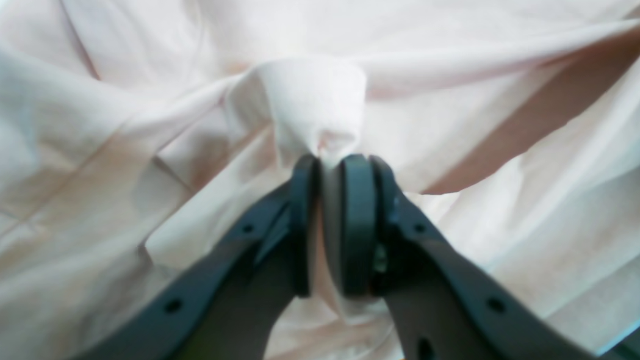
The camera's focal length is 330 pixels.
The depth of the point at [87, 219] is 6.3 inches.
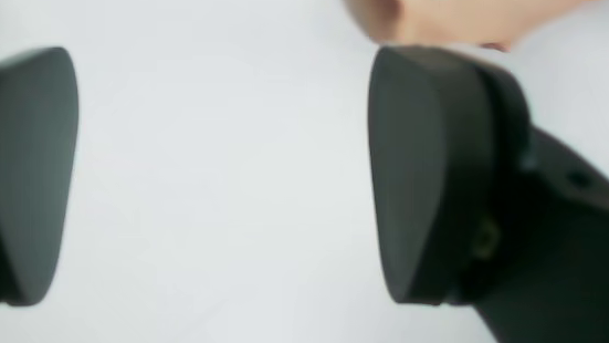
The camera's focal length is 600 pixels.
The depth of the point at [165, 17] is 8.7 inches.
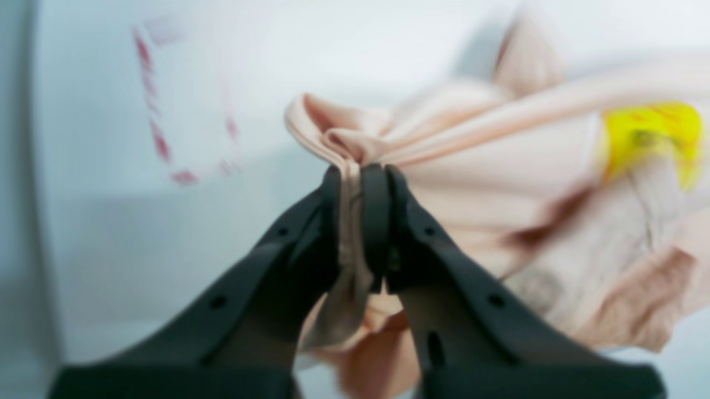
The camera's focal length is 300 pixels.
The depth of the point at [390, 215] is 3.9 inches.
